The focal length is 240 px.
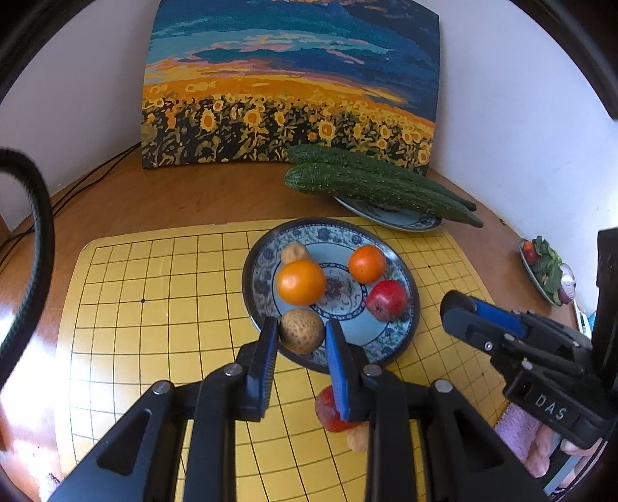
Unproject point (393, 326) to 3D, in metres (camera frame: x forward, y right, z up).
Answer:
(0.179, 0.076, -0.052)

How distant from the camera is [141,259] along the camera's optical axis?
0.600 ft

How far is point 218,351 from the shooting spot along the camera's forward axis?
149 mm

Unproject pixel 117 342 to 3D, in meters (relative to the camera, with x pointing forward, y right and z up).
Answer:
(0.132, -0.138, -0.060)

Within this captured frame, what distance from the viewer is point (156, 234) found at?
204 millimetres

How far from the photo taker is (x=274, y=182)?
29.7 cm

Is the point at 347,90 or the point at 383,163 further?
the point at 347,90

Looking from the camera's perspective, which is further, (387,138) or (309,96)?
(387,138)

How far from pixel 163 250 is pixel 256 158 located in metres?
0.196

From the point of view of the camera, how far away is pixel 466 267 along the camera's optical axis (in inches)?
10.09

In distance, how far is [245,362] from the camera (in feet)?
0.278

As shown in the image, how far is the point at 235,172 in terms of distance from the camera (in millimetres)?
302

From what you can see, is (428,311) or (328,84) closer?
(428,311)

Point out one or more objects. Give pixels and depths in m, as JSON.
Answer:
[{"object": "blue patterned porcelain plate", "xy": [410, 309], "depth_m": 0.185}, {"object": "deep red fruit", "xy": [387, 300], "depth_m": 0.165}, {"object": "yellow mat", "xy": [155, 309], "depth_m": 0.158}, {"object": "round tan fruit", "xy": [301, 331], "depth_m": 0.113}, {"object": "brown wooden counter", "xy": [193, 197], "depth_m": 0.255}]

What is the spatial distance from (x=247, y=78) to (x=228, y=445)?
369 mm

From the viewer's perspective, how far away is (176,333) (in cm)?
15.1

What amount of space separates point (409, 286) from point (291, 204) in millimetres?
158

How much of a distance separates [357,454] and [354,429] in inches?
1.07
